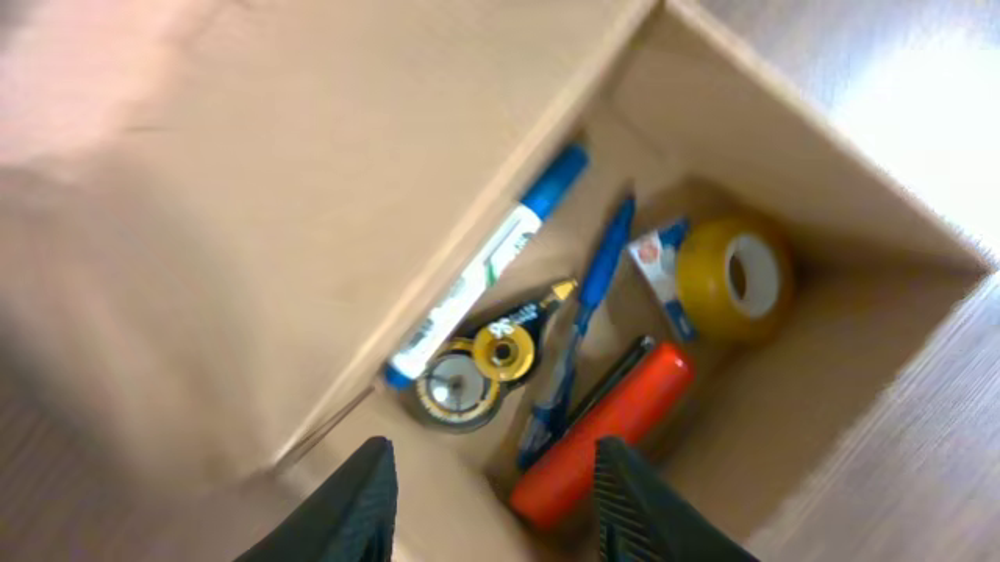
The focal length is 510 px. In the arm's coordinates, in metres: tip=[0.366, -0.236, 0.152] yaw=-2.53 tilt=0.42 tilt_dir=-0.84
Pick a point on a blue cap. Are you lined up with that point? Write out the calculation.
Blue cap: at (542, 197)
Where the gripper would land: (514, 340)
Offset right in the image ≈ 0.012 m
Offset up in the image ≈ 0.068 m
Image right, in the arm's axes = (cos(yaw), sin(yaw)) = (cos(-2.53), sin(-2.53)) = (-0.819, -0.574)
Image up, in the arm's axes = (-sin(yaw), cos(yaw)) = (0.574, -0.819)
Move = offset right * image right + offset up * image up = 0.012 * (-0.819, -0.574) + 0.068 * (0.574, -0.819) = (0.029, -0.063) m
Goal = tip + move = (0.366, -0.236) + (0.029, -0.063) = (0.395, -0.299) m
Length of the move = sqrt(0.029^2 + (-0.063)^2) = 0.069 m
Lined up (within 0.02 m)? 0.069 >= 0.02, so no
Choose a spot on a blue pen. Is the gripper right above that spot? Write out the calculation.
Blue pen: at (547, 422)
Where the gripper would land: (514, 340)
Offset right in the image ≈ 0.017 m
Offset up in the image ≈ -0.041 m
Image right, in the arm's axes = (cos(yaw), sin(yaw)) = (cos(-2.53), sin(-2.53)) = (-0.819, -0.574)
Image up, in the arm's axes = (-sin(yaw), cos(yaw)) = (0.574, -0.819)
Move = offset right * image right + offset up * image up = 0.017 * (-0.819, -0.574) + (-0.041) * (0.574, -0.819) = (-0.037, 0.024) m
Goal = tip + move = (0.366, -0.236) + (-0.037, 0.024) = (0.329, -0.212) m
Length of the move = sqrt((-0.037)^2 + 0.024^2) = 0.044 m
Lined up (within 0.02 m)? 0.044 >= 0.02, so no
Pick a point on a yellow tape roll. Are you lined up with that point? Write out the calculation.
Yellow tape roll: at (735, 263)
Where the gripper would land: (514, 340)
Offset right in the image ≈ 0.099 m
Offset up in the image ≈ 0.040 m
Image right, in the arm's axes = (cos(yaw), sin(yaw)) = (cos(-2.53), sin(-2.53)) = (-0.819, -0.574)
Image up, in the arm's axes = (-sin(yaw), cos(yaw)) = (0.574, -0.819)
Move = offset right * image right + offset up * image up = 0.099 * (-0.819, -0.574) + 0.040 * (0.574, -0.819) = (-0.058, -0.090) m
Goal = tip + move = (0.366, -0.236) + (-0.058, -0.090) = (0.308, -0.326) m
Length of the move = sqrt((-0.058)^2 + (-0.090)^2) = 0.107 m
Lined up (within 0.02 m)? 0.107 >= 0.02, so no
